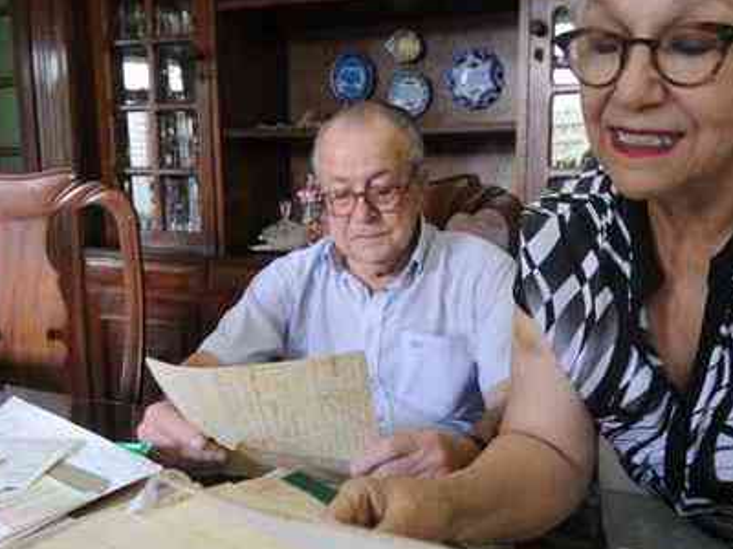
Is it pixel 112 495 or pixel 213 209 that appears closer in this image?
pixel 112 495

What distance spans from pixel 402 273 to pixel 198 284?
139 cm

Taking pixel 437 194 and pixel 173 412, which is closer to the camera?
pixel 173 412

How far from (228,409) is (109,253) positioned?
7.09 feet

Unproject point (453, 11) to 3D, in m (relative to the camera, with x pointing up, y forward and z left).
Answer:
(0.85, 2.59, -0.28)

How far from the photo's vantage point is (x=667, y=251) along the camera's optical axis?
0.80 meters

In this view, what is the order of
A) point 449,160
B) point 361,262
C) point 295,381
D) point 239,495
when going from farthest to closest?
point 449,160 > point 361,262 > point 295,381 > point 239,495

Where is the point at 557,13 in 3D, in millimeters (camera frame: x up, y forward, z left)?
(677, 2063, -499)

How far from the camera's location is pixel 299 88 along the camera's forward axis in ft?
9.60

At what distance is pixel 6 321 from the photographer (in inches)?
64.7

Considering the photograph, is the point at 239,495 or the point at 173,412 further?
the point at 173,412

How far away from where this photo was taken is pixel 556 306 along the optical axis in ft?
2.74

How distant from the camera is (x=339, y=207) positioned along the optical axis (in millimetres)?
1400

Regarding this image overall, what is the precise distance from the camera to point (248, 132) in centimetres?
266

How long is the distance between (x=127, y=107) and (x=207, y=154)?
0.41 meters

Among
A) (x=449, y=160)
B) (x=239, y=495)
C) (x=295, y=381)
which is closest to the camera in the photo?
(x=239, y=495)

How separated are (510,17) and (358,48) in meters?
0.55

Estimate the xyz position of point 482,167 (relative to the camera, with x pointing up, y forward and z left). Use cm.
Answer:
(36, 265, -39)

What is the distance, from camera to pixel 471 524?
702 mm

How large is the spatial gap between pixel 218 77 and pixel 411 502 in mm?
2229

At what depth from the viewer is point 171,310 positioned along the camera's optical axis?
274cm

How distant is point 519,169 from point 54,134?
1.65 meters

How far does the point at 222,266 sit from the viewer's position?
2.63m
